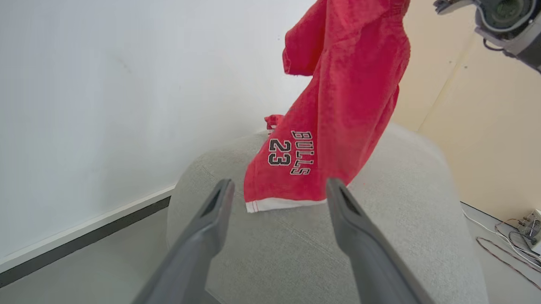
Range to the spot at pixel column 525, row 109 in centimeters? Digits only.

109.2

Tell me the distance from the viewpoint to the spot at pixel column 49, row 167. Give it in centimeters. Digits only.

41.7

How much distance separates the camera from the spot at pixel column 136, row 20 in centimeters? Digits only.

44.2

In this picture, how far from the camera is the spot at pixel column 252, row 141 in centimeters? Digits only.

49.6

